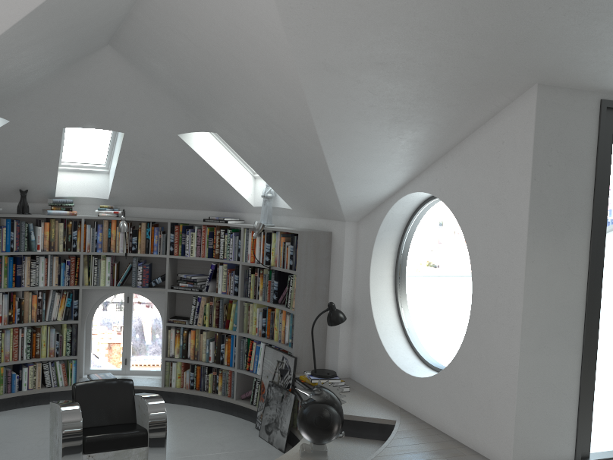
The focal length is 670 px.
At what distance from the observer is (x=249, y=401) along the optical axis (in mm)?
7146

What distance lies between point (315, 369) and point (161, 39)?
3075 mm

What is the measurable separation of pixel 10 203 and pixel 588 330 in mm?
5784

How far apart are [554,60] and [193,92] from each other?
273 cm

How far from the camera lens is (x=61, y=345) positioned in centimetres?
727

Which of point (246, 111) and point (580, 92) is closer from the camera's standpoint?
point (580, 92)

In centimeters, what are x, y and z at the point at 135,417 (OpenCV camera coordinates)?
(-146, 160, 570)

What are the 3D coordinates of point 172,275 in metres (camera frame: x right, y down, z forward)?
(-1.52, 0.51, 7.57)

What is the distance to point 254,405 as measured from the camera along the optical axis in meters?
7.01

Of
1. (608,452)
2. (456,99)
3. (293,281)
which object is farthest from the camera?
(293,281)

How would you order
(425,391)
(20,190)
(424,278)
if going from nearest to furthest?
(425,391), (20,190), (424,278)

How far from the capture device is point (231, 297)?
283 inches

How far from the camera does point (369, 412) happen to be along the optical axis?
5358 mm

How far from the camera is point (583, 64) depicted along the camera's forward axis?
4057mm

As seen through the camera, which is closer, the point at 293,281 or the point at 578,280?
the point at 578,280

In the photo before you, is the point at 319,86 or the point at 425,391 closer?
the point at 319,86

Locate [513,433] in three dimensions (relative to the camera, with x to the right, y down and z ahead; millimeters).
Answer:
(1317, 1295, 4312)

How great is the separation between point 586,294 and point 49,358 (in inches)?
214

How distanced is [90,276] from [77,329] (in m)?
0.59

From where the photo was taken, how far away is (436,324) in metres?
22.8

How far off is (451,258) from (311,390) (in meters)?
28.3

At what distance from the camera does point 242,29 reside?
12.0 ft

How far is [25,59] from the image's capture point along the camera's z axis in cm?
415
